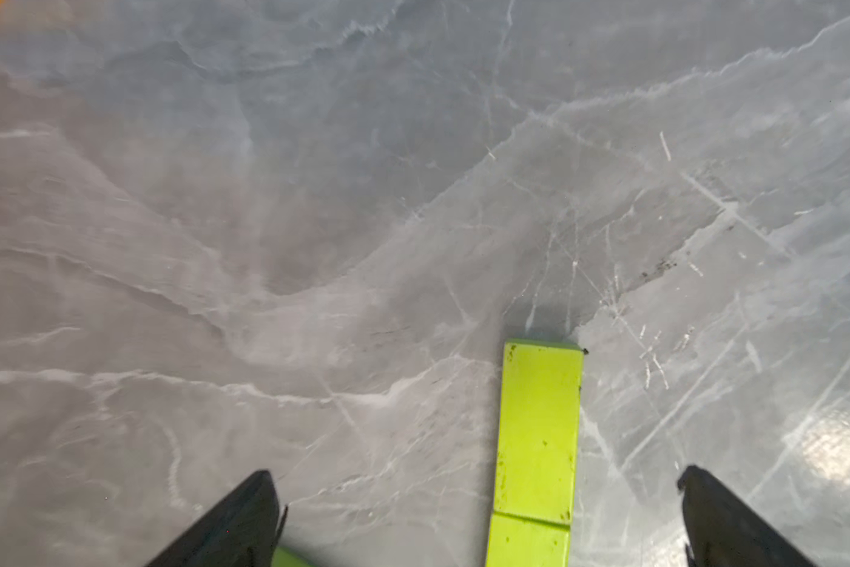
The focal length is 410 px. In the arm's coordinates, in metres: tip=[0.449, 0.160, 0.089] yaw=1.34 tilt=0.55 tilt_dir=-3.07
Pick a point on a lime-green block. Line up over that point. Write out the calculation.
Lime-green block: pixel (543, 368)
Going straight down, the gripper lands at: (512, 411)
Error right in the picture ≈ 0.013 m
Error up in the picture ≈ 0.016 m
Picture right, in the arm's axes = (cos(yaw), sin(yaw)) = (cos(1.34), sin(1.34)) = (0.229, 0.973)
Picture up, in the arm's axes = (-sin(yaw), cos(yaw)) = (-0.973, 0.229)
Move = error right × picture right + error up × picture up = 0.013 × (0.229, 0.973) + 0.016 × (-0.973, 0.229) = (-0.013, 0.016) m
New position = tip + move = (0.449, 0.160) + (-0.013, 0.016) = (0.436, 0.176) m
Length of the move = √((-0.013)² + 0.016²) = 0.021 m
Lined up already (within 0.02 m)? 0.021 ≥ 0.02, so no
